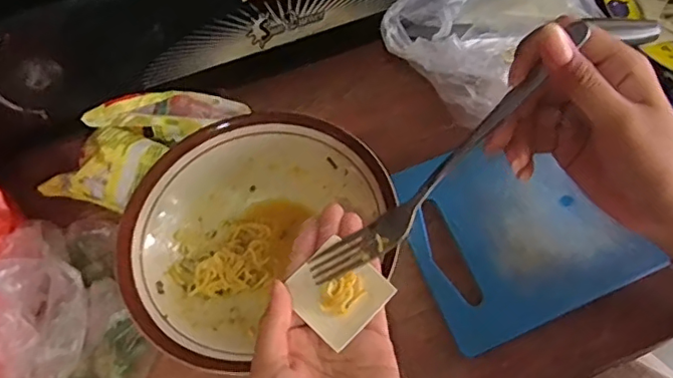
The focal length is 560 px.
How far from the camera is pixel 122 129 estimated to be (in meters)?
0.44

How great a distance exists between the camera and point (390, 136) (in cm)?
45.4

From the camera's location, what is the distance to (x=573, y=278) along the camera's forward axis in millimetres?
375

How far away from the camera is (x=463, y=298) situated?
38.3 centimetres

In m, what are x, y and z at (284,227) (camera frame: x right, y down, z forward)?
(-0.036, 0.028, 0.423)

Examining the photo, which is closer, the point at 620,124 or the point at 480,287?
the point at 620,124

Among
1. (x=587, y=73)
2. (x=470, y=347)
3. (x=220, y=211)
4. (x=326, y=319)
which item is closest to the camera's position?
(x=587, y=73)

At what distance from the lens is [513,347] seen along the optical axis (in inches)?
14.41

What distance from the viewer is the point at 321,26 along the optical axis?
1.476 feet

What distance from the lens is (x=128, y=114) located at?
43.5 centimetres

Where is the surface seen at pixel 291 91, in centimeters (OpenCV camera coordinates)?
(-3.5, -8.2, 48.9)

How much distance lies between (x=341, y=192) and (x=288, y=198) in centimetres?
4.1

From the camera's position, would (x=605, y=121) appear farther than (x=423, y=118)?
No

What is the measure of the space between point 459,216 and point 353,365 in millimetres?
153

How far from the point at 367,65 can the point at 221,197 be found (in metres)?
0.16

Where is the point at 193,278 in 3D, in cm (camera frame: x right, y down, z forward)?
(-9.4, 6.1, 39.8)

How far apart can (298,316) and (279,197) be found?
13.6cm

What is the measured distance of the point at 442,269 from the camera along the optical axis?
392mm

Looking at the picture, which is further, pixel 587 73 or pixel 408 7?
pixel 408 7

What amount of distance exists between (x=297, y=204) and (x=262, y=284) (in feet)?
0.21

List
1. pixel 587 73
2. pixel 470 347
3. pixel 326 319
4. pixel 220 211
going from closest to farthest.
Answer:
1. pixel 587 73
2. pixel 326 319
3. pixel 470 347
4. pixel 220 211

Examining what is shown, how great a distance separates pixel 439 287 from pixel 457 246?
0.03 meters

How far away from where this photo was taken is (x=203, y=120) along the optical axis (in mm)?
439
